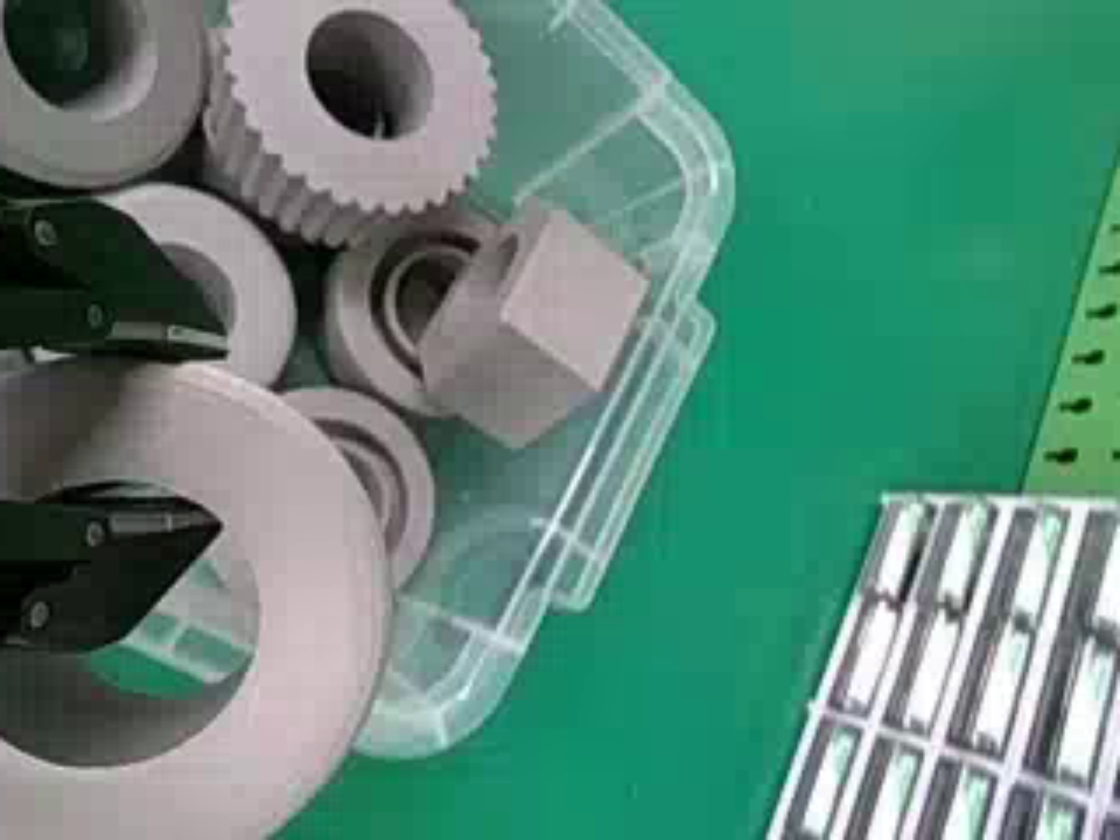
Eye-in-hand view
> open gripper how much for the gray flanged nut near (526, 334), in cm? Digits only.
8.5
